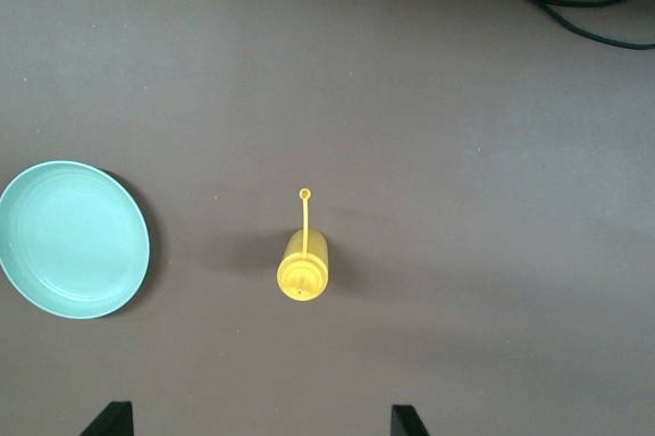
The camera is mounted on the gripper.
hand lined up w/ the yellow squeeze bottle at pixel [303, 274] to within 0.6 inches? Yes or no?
No.
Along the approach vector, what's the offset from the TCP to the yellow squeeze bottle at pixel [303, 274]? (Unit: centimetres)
About 23.6 centimetres.
